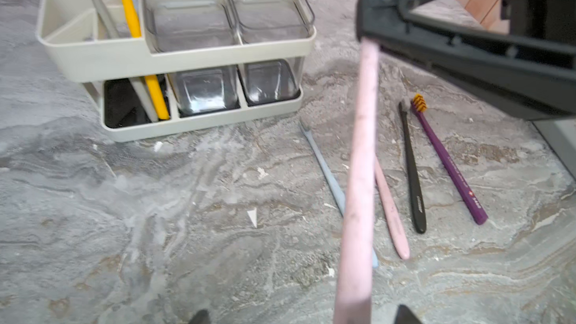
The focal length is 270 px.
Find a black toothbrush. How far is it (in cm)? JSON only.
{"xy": [415, 190], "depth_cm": 31.1}
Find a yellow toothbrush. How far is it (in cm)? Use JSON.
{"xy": [134, 26], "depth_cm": 21.4}
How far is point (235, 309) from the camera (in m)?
0.232
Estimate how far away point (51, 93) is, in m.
0.303
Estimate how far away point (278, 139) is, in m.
0.323
